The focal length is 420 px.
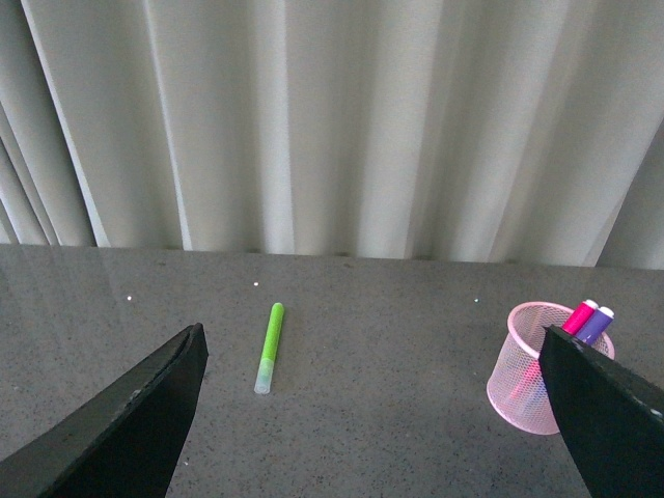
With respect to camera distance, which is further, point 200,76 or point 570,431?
point 200,76

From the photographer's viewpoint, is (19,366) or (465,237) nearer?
(19,366)

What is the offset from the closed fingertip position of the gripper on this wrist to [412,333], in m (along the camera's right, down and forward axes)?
(0.091, 0.076, 0.413)

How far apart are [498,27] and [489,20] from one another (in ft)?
0.05

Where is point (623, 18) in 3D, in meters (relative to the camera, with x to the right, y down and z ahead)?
(0.359, -0.293, 0.508)

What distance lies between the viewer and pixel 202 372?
101 millimetres

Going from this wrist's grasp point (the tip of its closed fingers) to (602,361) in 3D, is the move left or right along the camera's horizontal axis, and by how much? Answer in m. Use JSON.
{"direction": "right", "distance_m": 0.046}

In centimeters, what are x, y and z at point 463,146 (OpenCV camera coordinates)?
(19.4, -16.1, 61.1)

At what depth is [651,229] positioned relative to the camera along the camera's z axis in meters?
0.66

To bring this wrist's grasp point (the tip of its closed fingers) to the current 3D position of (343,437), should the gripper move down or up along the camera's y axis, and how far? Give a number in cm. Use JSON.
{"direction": "down", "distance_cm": 15.0}

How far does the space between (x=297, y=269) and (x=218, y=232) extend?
0.15m

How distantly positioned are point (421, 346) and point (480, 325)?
95mm

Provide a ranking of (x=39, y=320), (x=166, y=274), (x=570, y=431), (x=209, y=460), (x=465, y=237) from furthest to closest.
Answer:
(x=465, y=237) → (x=166, y=274) → (x=39, y=320) → (x=209, y=460) → (x=570, y=431)

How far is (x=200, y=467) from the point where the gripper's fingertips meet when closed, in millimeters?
328

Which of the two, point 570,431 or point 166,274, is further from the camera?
point 166,274

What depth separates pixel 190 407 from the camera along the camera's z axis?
0.09 m

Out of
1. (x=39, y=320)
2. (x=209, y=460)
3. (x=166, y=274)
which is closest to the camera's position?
(x=209, y=460)

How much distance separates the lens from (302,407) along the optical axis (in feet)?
1.36

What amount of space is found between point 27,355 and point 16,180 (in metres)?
0.28

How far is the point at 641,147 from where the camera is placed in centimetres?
55.0

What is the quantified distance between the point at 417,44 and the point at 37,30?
43.2cm

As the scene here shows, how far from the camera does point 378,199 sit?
2.021 feet

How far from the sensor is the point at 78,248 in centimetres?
64.4

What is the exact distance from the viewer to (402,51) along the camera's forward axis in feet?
1.62

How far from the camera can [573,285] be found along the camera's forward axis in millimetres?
621

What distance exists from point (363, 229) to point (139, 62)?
15.22 inches

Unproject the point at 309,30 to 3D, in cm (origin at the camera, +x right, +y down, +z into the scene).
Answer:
(-2.6, -26.2, 48.0)
